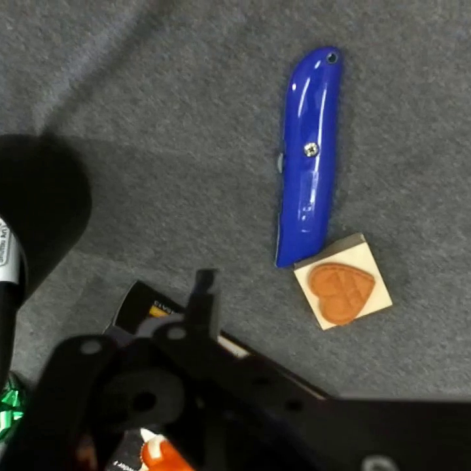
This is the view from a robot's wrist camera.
1. I'm wondering how far the glossy blue utility knife at (309, 171) is from the square pale-wood stamp at (343, 293). Use centimeters. Roughly is fine. Reply in plain English.
As the crow flies, the square pale-wood stamp at (343, 293) to the glossy blue utility knife at (309, 171) is 9 cm.
2. Can I get the width of the glossy blue utility knife at (309, 171) (centimeters)? Roughly is fine. Reply in plain English.
The glossy blue utility knife at (309, 171) is approximately 3 cm in width.
3. What's the end-to-end length of the glossy blue utility knife at (309, 171) (centimeters)? Roughly is fine. Reply in plain English.
Measured along its longest side, the glossy blue utility knife at (309, 171) is about 13 cm.
